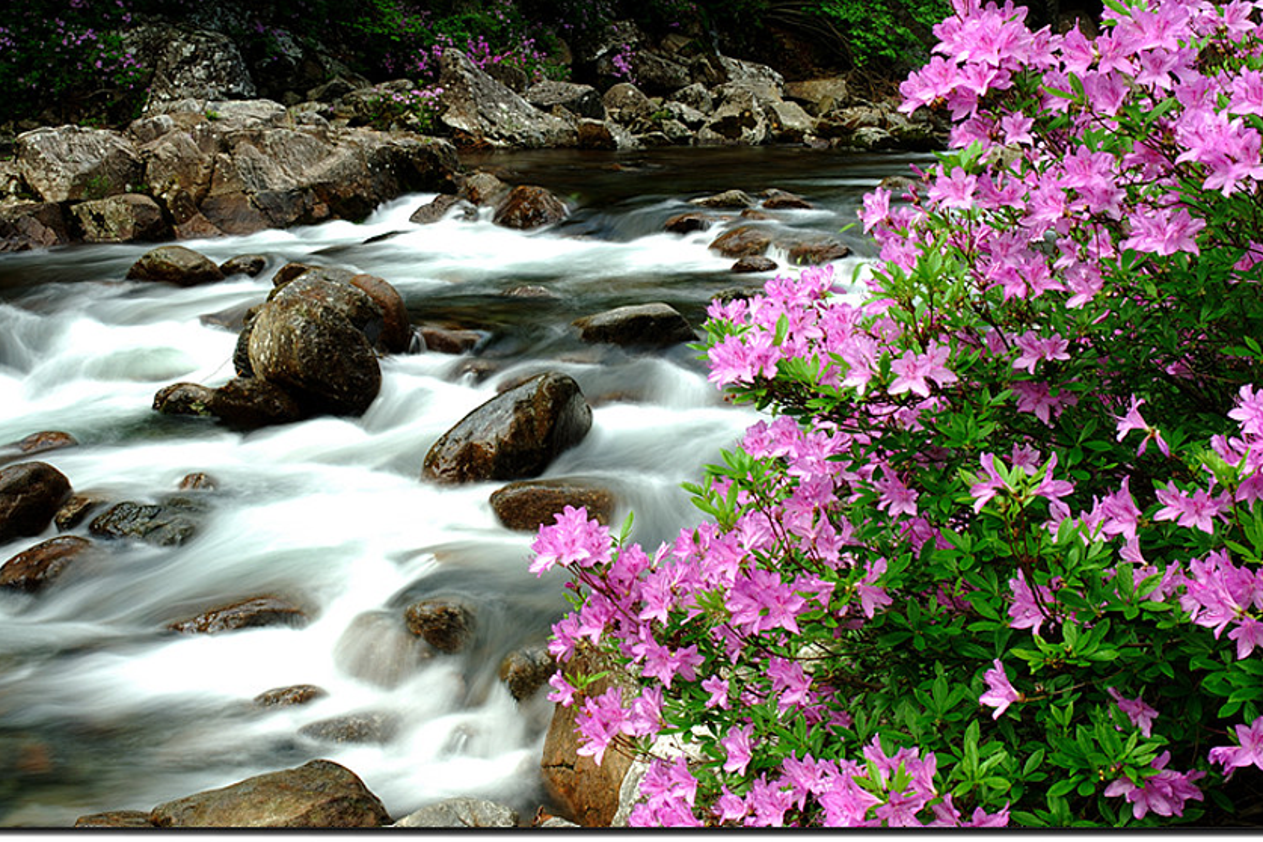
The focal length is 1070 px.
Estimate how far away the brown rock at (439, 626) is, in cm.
349.4
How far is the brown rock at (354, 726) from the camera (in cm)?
312.7
